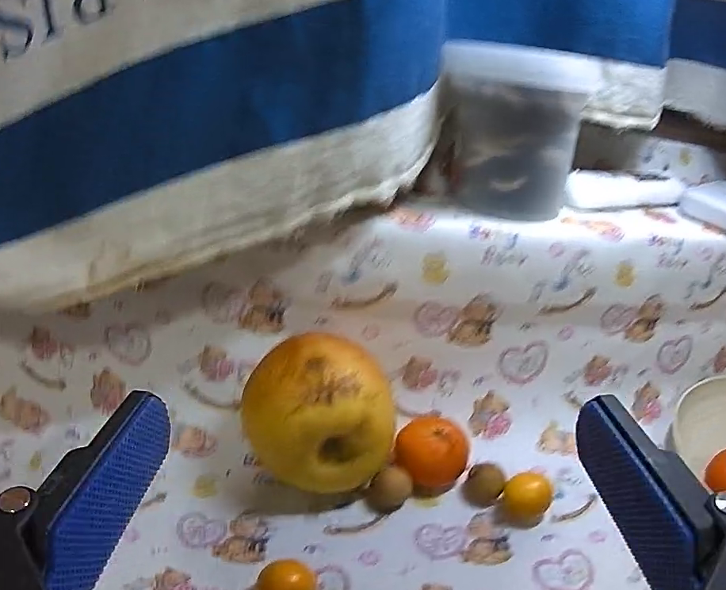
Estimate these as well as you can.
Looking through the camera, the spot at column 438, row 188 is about 323 millimeters away.
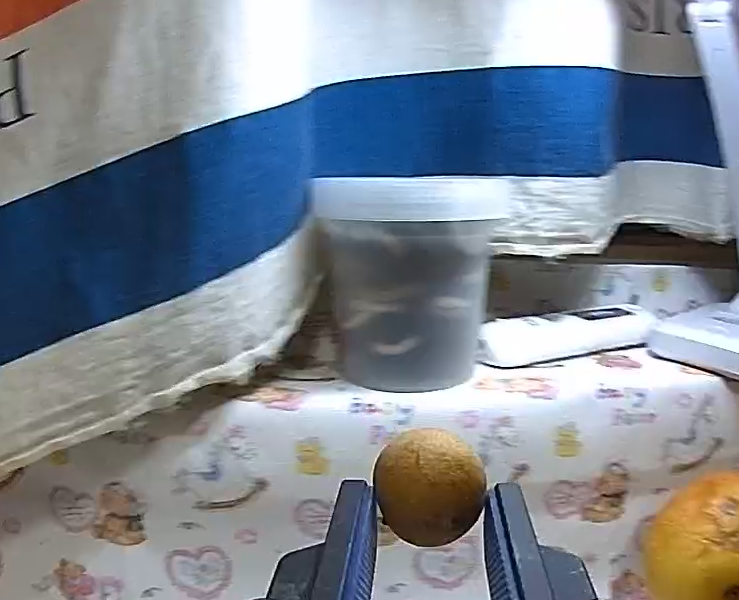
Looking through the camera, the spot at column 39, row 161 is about 230 millimeters away.
